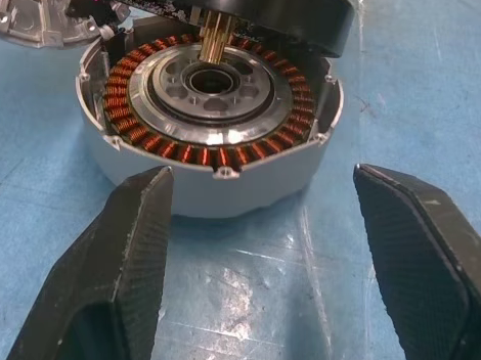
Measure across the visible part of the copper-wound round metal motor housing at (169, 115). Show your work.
Real size ≈ 8.6 cm
Endpoints: (77, 93), (322, 153)
Size in pixels = sqrt((322 - 77)^2 + (153 - 93)^2) = 252 px
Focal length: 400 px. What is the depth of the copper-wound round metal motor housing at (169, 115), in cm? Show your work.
Depth = focal length * real size / size in pixels = 400 * 8.6 / 252 = 13.7 cm
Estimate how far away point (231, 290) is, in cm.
12.9
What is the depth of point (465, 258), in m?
0.063
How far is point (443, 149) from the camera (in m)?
0.174
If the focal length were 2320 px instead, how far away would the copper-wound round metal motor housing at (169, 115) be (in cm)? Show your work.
Depth = focal length * real size / size in pixels = 2320 * 8.6 / 252 = 79.2 cm
